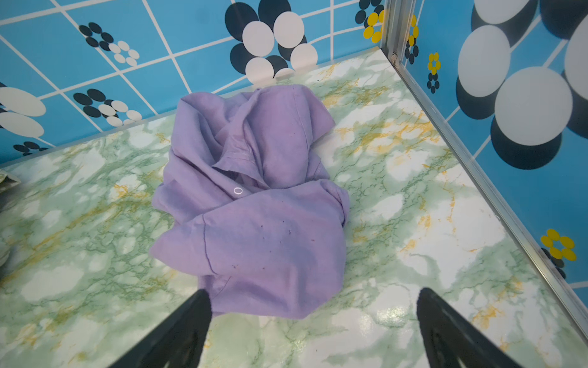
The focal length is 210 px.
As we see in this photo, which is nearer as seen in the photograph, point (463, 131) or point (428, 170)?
point (428, 170)

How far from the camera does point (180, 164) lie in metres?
0.272

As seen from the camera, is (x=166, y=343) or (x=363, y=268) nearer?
(x=166, y=343)

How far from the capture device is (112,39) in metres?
0.354

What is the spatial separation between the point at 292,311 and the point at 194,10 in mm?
415

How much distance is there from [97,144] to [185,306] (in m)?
0.485

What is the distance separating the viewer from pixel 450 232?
22.0 centimetres

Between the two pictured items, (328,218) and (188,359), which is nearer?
(188,359)

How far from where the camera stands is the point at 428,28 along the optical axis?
0.320 metres

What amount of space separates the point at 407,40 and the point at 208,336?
0.525 metres

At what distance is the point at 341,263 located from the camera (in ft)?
0.677

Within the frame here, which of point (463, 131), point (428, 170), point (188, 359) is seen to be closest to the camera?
point (188, 359)

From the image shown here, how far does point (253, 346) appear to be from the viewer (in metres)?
0.222

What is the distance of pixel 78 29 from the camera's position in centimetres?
34.0

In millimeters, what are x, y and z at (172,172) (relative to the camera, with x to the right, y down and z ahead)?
(-152, -15, 283)

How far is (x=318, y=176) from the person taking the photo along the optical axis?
27.3 centimetres

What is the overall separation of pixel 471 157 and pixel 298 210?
0.281 meters

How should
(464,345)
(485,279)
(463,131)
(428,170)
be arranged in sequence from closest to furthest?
(464,345)
(485,279)
(428,170)
(463,131)

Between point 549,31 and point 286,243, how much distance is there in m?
0.308

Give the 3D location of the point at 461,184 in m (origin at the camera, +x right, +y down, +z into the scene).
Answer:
(0.201, 0.001, 0.238)

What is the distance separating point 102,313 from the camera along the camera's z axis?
0.902 feet

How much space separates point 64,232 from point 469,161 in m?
0.606

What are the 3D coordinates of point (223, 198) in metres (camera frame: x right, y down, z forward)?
(-0.076, 0.015, 0.242)
